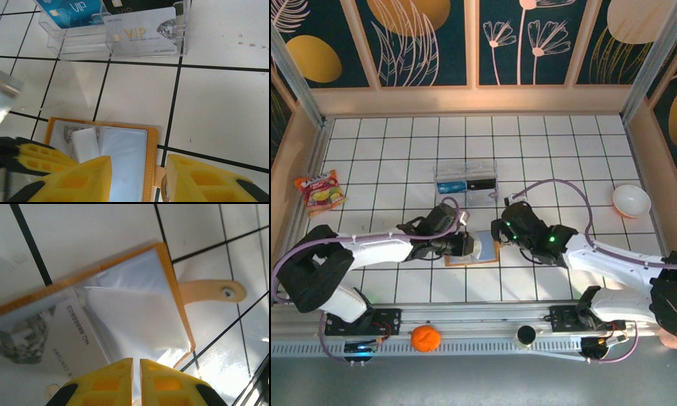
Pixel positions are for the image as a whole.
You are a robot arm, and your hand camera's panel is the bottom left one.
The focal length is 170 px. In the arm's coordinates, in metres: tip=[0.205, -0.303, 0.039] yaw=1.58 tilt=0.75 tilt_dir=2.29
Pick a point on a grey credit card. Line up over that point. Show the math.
Grey credit card: at (63, 338)
Spot straight below the gripper: (117, 356)
Offset right in the picture ~ -0.035 m
Offset up in the picture ~ 0.016 m
Picture right, in the arm's axes = (cos(yaw), sin(yaw)) = (cos(1.58), sin(1.58)) = (-0.009, 1.000)
Picture up, in the arm's axes = (-sin(yaw), cos(yaw)) = (-1.000, -0.009)
Move = offset right * picture right + offset up * picture up = -0.035 * (-0.009, 1.000) + 0.016 * (-1.000, -0.009) = (-0.016, -0.035) m
New position = tip + move = (0.205, -0.303) + (-0.016, -0.035) = (0.189, -0.338) m
Length of the move = sqrt((-0.016)**2 + (-0.035)**2) = 0.038 m
Lined up already (within 0.02 m)? 0.038 >= 0.02, so no
